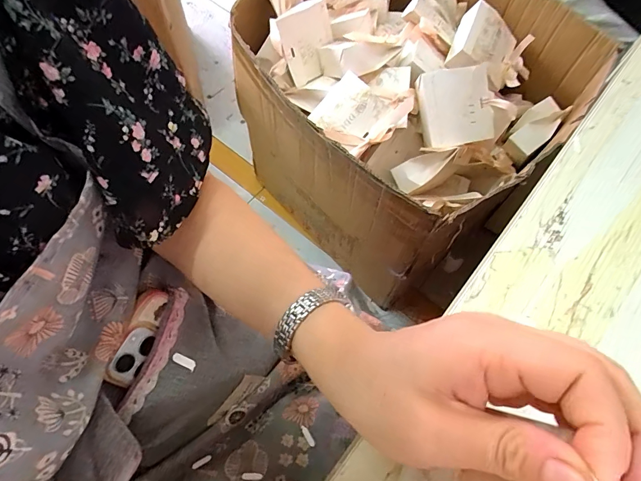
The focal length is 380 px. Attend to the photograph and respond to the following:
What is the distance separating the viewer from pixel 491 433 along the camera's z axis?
0.444 feet

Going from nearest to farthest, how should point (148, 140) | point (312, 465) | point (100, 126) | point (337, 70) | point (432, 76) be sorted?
point (100, 126), point (148, 140), point (312, 465), point (432, 76), point (337, 70)

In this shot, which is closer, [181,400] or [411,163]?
[181,400]

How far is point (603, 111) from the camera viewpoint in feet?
1.137

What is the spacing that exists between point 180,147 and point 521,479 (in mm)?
245

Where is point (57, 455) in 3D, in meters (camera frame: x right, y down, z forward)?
(-0.151, 0.124, 0.221)

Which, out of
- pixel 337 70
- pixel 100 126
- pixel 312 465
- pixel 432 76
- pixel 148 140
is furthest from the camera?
pixel 337 70

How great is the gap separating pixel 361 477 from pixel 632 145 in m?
0.344

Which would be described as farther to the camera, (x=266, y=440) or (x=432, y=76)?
(x=432, y=76)

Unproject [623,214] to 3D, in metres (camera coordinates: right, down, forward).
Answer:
(0.237, -0.020, 0.300)

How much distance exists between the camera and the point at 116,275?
288 millimetres

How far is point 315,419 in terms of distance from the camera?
351 mm

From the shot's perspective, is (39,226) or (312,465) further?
(312,465)

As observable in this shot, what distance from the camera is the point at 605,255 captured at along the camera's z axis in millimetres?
285

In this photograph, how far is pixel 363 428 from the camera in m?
0.169

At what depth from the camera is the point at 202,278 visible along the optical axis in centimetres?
27.6

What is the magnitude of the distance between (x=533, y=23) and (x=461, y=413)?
92.9 centimetres

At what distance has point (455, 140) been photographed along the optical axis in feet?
2.204

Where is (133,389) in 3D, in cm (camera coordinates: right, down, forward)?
(-14.1, 11.3, 29.0)

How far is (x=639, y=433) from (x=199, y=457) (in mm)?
332

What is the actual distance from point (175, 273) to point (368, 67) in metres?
0.525

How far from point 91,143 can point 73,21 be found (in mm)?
55

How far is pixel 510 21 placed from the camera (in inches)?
33.46
